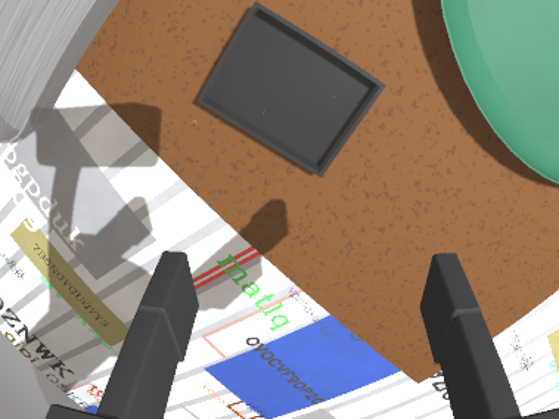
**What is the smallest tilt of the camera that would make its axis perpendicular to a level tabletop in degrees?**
27 degrees.

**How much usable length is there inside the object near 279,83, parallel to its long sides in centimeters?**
8.1 centimeters.

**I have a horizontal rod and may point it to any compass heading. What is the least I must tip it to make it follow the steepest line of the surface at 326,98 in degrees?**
0 degrees.

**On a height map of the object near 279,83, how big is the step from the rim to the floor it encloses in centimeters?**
1.2 centimeters.

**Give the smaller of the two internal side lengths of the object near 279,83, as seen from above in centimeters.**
6.1 centimeters.

